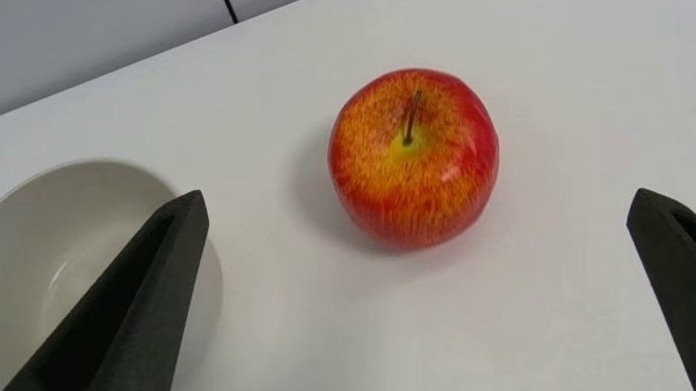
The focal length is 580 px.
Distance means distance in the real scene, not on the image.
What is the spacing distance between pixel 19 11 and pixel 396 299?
262mm

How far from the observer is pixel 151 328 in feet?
0.293

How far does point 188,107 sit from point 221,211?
76 mm

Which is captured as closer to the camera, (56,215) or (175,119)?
(56,215)

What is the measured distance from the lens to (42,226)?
28.9cm

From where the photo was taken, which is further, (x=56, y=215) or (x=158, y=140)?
(x=158, y=140)

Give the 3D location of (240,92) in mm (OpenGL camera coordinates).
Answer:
(-64, 61, -356)

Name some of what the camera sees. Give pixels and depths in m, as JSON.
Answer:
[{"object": "white table", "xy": [604, 85], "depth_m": 0.323}, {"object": "apple", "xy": [413, 158], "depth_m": 0.243}, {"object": "empty white bowl", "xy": [26, 262], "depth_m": 0.288}]

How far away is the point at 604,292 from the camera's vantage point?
269mm

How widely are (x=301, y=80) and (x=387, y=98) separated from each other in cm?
11.2

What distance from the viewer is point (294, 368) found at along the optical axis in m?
0.274

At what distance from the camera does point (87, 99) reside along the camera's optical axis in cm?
36.9

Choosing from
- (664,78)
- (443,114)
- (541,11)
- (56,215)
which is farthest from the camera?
(541,11)

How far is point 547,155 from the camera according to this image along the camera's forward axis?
30.8cm

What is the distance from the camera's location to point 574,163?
0.996 feet

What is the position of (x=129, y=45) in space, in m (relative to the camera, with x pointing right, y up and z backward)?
(-0.137, 0.094, -0.378)

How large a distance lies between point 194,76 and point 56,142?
3.57 inches

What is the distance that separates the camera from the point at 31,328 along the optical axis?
0.288 meters
